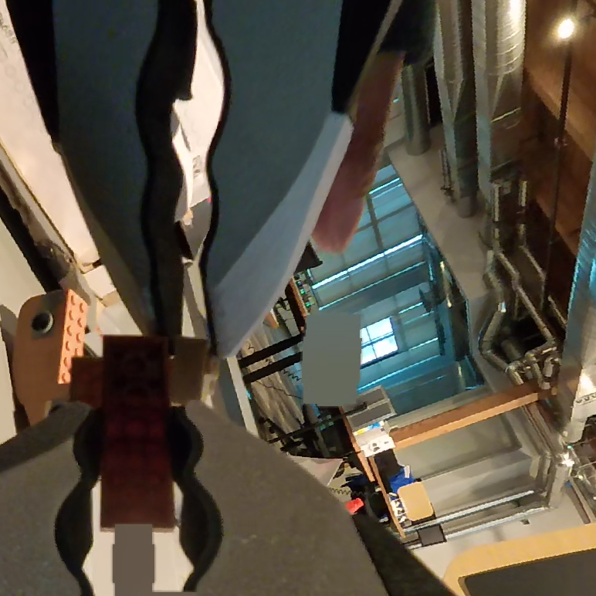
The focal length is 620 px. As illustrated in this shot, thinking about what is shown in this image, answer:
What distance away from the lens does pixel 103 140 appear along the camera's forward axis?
0.146 m

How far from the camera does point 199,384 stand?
14.9cm

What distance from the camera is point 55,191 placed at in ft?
1.282

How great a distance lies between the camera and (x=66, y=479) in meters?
0.091

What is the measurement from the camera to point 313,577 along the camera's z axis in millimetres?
81
